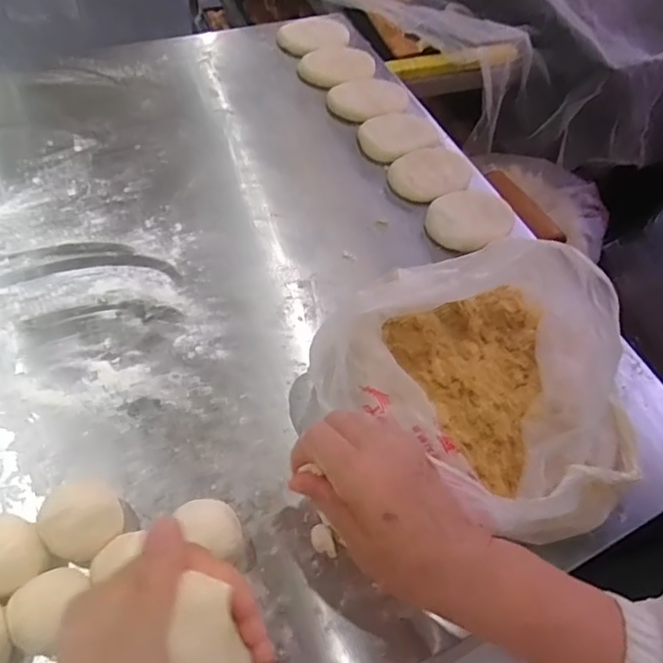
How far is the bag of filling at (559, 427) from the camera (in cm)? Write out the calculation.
Edge pixels: (314, 390), (618, 390)
True span: about 25.3 cm
Span in pixels = 618 - 314 = 304 px
Focal length: about 540 px
Distance from the camera = focal length * true span / span in pixels = 540 * 25.3 / 304 = 44.9 cm
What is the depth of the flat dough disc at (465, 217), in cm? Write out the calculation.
Edge pixels: (424, 221), (515, 221)
True span: about 10.4 cm
Span in pixels = 515 - 424 = 91 px
Distance from the camera = focal length * true span / span in pixels = 540 * 10.4 / 91 = 61.7 cm
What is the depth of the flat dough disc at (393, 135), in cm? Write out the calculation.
Edge pixels: (360, 149), (431, 123)
True span: about 9.5 cm
Span in pixels = sqrt((431 - 360)^2 + (149 - 123)^2) = 76 px
Distance from the camera = focal length * true span / span in pixels = 540 * 9.5 / 76 = 67.5 cm
